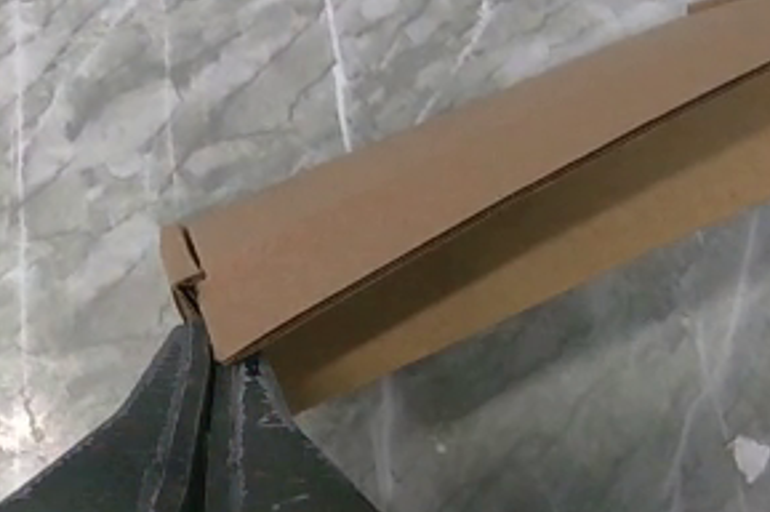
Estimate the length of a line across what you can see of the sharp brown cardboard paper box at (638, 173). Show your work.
Physical span ≈ 3.1 cm
Endpoints: (589, 55), (668, 242)
Span in the image = sqrt((668 - 589)^2 + (242 - 55)^2) = 203 px
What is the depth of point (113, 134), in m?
0.244
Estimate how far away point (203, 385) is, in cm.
12.0
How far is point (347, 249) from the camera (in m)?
0.139
